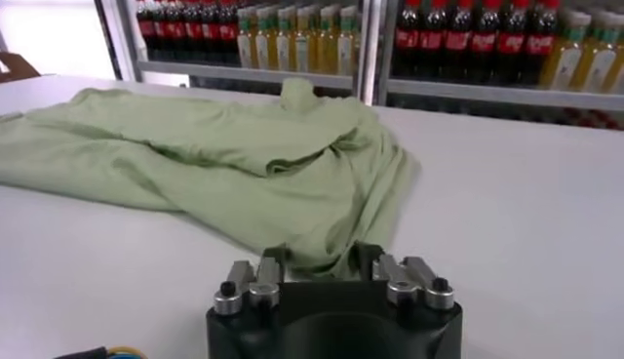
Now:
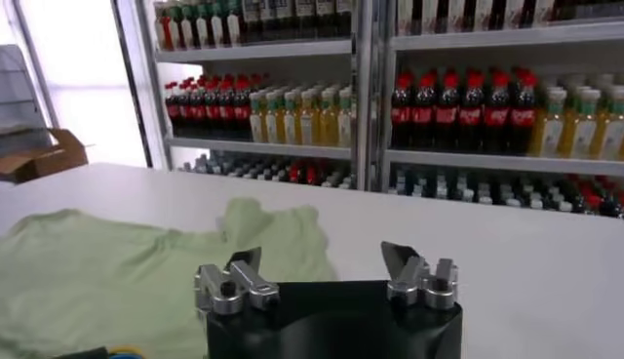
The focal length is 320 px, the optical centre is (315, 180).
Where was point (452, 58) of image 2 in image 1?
out of view
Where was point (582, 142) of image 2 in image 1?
[598, 75]
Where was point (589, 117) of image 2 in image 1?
[609, 46]
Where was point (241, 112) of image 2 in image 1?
[227, 32]
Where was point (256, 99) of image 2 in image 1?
[245, 16]
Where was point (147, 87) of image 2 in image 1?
[112, 6]
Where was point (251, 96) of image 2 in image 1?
[238, 12]
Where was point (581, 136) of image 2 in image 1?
[598, 67]
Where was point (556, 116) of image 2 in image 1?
[575, 44]
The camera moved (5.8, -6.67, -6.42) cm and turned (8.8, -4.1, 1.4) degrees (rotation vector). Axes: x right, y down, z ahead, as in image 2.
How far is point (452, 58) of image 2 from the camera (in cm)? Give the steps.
Match in image 1: out of view, so can't triangulate
Estimated depth ≈ 121.3 cm
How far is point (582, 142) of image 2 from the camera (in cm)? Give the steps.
Match in image 1: (598, 75)
Lens distortion: small
With the camera's turn undone = (598, 75) rotated by (-8.8, 4.1, -1.4) degrees = (626, 115)
Shift in x = 626 - 582 = 44 px
Pixels from centre = 626 - 315 = 311 px
Depth = (focal length · move right - pixels from centre · move ahead) / shift = (320 · 5.8 - 311 · (-6.42)) / 44 = (1856 - (-1996.62)) / 44 = 3852.62 / 44 = 87.6 cm
